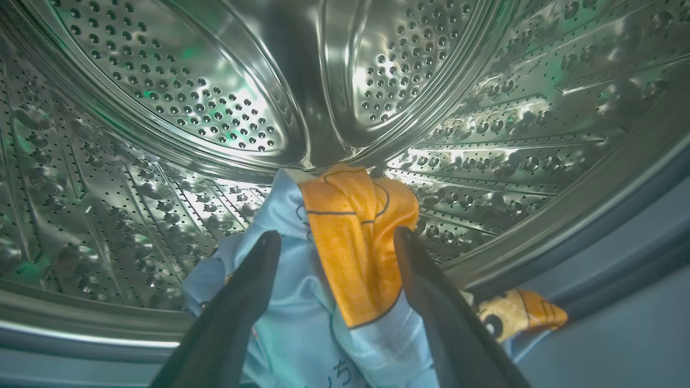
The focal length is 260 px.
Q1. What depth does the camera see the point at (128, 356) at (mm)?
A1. About 129 mm

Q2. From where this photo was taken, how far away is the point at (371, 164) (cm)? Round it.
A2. About 39 cm

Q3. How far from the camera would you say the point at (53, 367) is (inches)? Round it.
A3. About 5 in

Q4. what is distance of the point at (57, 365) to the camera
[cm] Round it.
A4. About 12 cm

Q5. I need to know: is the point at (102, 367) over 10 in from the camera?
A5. No

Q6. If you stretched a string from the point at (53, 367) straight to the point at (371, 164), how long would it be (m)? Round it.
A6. About 0.36 m

